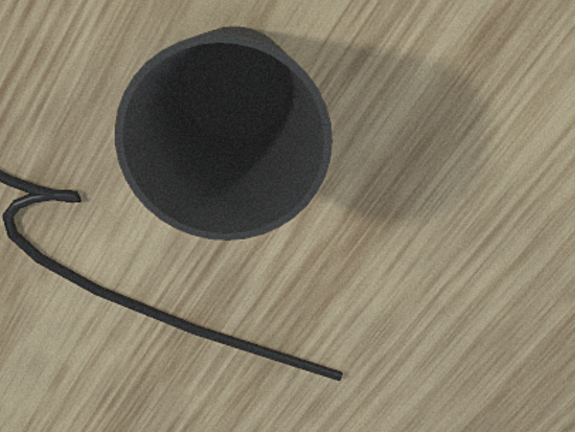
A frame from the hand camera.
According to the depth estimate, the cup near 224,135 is 13 inches from the camera.
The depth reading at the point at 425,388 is 16 inches.
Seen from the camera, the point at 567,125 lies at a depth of 13 inches.
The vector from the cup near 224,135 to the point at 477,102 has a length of 5 inches.
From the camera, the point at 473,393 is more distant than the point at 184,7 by 4 inches.
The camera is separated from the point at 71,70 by 13 inches.
